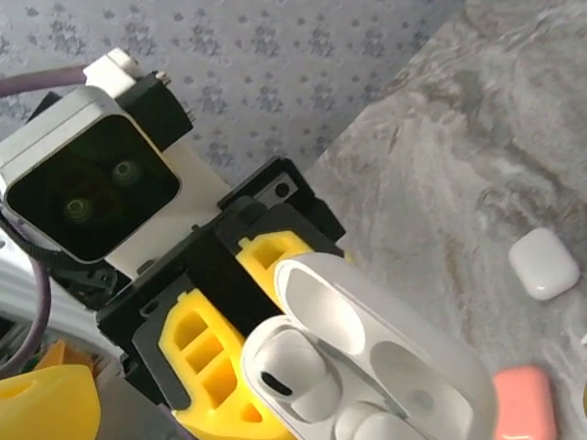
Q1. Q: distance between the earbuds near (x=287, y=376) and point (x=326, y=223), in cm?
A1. 9.9 cm.

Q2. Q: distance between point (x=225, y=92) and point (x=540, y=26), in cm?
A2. 43.7 cm.

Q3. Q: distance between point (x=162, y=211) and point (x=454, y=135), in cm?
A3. 45.3 cm.

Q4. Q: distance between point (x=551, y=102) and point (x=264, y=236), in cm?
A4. 43.7 cm.

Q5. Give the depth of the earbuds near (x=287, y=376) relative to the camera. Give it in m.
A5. 0.119 m.

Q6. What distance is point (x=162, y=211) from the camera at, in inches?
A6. 7.6 in.

